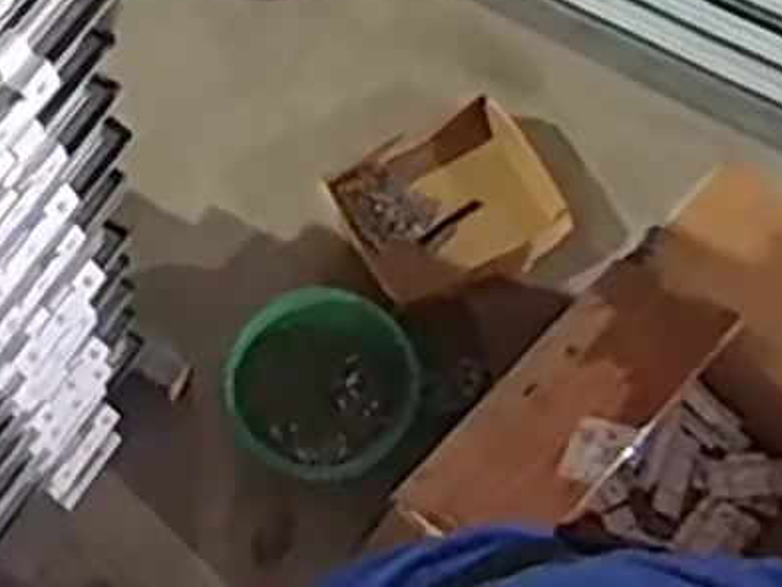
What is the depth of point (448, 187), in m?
1.575
